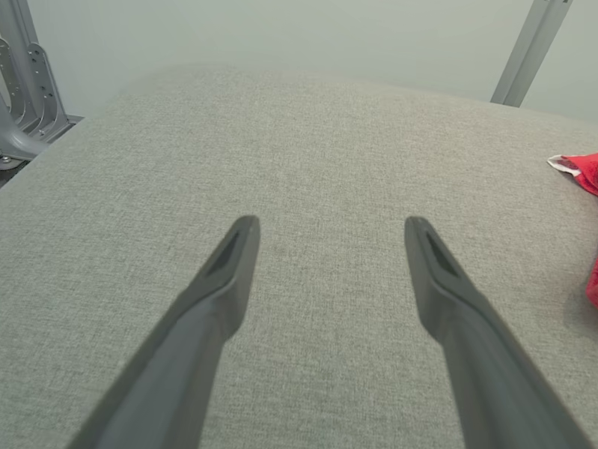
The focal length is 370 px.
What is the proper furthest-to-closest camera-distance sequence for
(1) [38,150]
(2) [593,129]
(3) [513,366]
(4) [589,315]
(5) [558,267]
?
(1) [38,150], (2) [593,129], (5) [558,267], (4) [589,315], (3) [513,366]

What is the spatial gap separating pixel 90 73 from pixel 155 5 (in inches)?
8.58

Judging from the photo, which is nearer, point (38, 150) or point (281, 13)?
point (281, 13)

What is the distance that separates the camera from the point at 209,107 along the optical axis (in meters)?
0.357

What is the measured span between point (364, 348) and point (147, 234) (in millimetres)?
146

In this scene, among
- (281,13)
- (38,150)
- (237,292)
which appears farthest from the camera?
(38,150)

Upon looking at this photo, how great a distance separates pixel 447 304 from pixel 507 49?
0.795 meters

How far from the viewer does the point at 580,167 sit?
0.301 m

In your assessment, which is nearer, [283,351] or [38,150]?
[283,351]

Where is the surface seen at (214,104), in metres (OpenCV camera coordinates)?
(-0.084, -0.120, 0.363)

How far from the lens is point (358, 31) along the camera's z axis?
680 millimetres

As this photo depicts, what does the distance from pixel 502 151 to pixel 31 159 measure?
2.747ft

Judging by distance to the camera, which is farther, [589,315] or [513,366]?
[589,315]

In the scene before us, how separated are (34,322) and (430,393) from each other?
0.202 m

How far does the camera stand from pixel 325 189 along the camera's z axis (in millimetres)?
270

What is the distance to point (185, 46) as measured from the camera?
726 mm

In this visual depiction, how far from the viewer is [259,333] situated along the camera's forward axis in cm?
19.3

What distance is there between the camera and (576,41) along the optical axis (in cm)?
65.2

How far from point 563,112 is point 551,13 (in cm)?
22.1

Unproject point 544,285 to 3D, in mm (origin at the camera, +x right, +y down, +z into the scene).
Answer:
(157, 39, 225)

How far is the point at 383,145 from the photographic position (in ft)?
1.052

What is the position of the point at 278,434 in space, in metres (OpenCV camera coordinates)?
(-0.009, 0.094, 0.166)

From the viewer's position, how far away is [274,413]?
0.562ft
